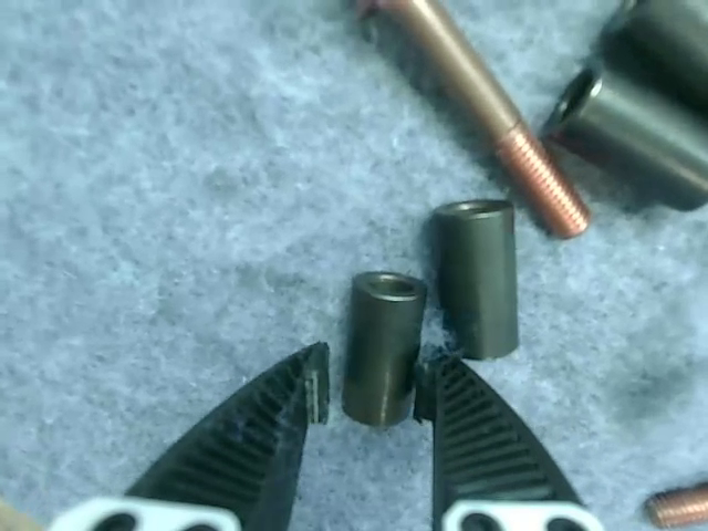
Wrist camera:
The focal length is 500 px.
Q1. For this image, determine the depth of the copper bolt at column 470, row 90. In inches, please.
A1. 4.0in

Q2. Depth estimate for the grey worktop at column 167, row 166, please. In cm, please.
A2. 11.9cm

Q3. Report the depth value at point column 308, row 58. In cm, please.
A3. 11.0cm

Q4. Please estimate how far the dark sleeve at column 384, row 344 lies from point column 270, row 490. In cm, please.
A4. 4.1cm

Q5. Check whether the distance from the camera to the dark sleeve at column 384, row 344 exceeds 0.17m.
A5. no

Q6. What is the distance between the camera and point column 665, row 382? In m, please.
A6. 0.128m

